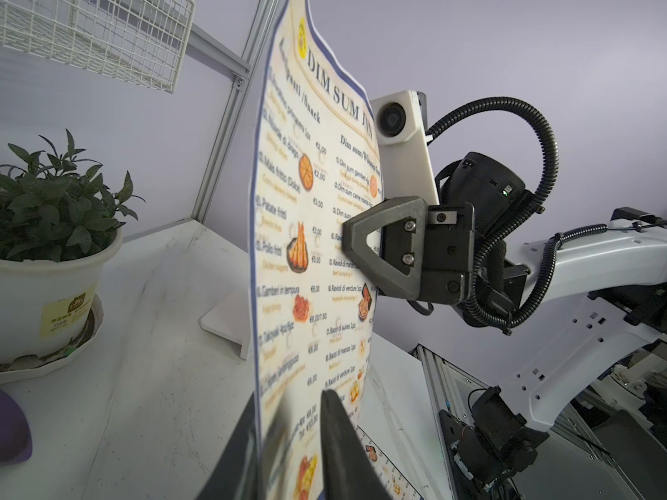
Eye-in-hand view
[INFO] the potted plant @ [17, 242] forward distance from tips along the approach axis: 17 centimetres
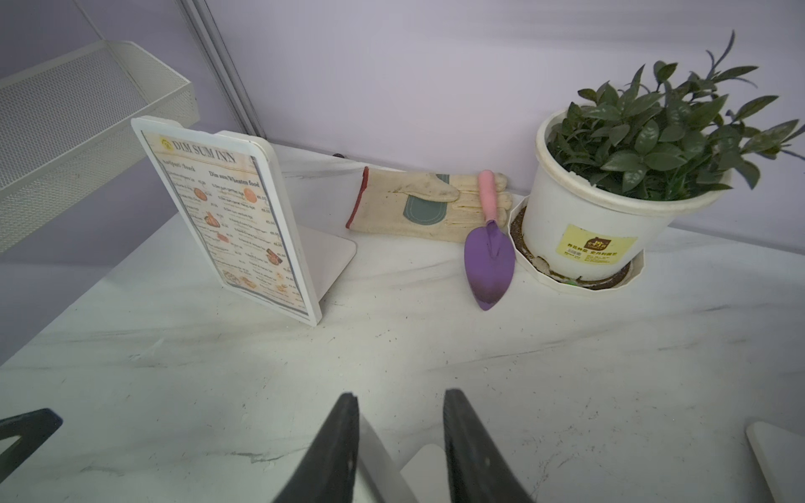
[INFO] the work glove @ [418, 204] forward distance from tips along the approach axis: 38 centimetres
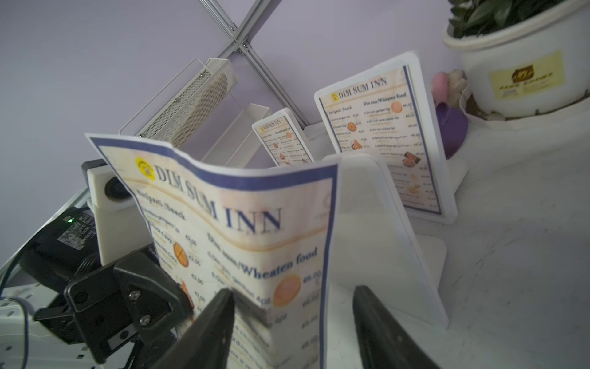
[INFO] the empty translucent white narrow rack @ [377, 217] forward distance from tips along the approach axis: 9 centimetres
